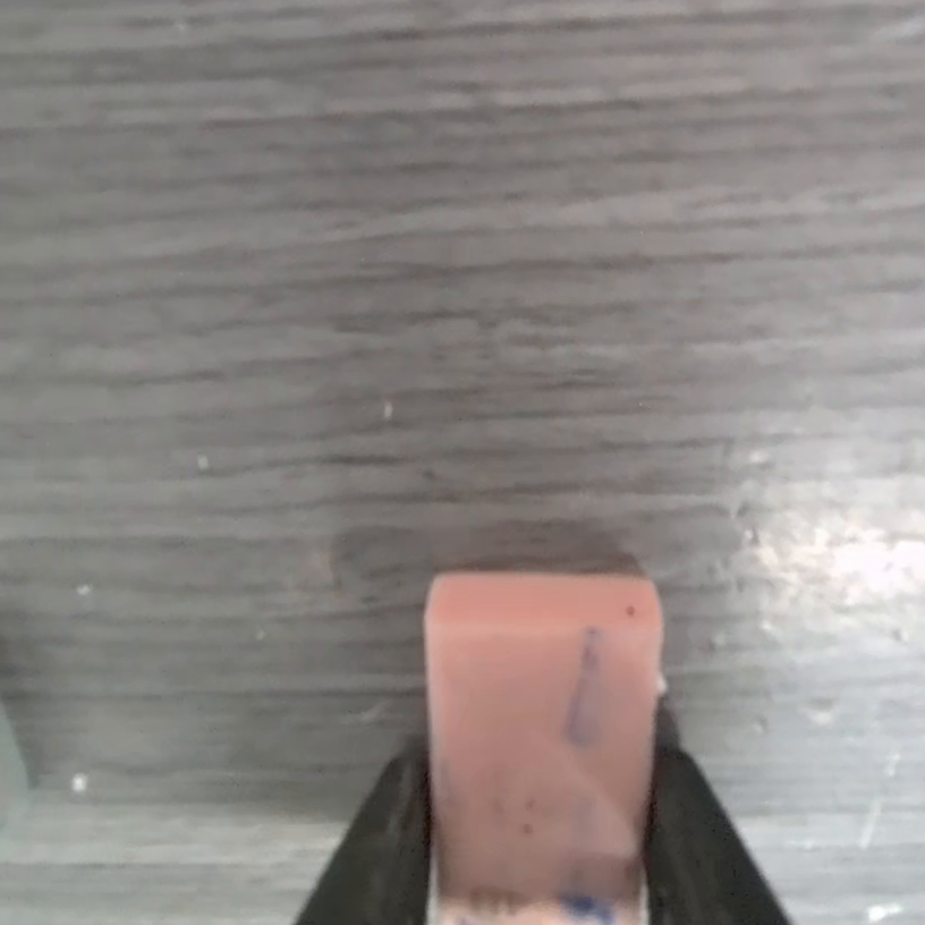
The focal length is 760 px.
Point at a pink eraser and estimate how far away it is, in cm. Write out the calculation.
Position in the image: (540, 650)
Edges: (431, 764), (650, 768)
Span in pixels = √((650 − 431)² + (768 − 764)²) = 219 px
Physical span ≈ 2.4 cm
Depth = focal length × physical span / span in pixels = 760 × 2.4 / 219 = 8.3 cm
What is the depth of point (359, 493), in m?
0.081
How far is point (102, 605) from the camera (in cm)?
8.6
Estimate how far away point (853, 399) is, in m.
0.078
